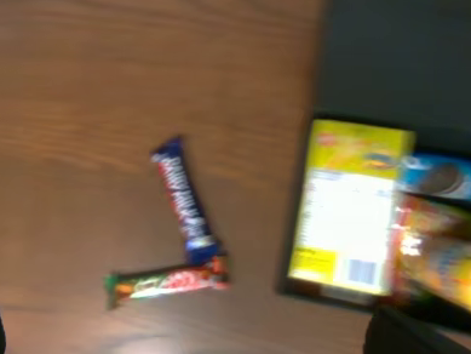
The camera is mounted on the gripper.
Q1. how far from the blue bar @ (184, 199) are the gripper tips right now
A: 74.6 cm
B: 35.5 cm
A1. B: 35.5 cm

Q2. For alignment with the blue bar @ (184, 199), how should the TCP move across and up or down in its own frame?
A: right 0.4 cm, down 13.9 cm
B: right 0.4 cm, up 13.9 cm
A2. A: right 0.4 cm, down 13.9 cm

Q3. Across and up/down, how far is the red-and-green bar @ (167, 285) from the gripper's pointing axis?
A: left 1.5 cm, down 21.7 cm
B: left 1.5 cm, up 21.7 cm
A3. A: left 1.5 cm, down 21.7 cm

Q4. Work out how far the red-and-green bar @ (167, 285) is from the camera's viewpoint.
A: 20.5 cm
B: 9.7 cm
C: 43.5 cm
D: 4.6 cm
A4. C: 43.5 cm

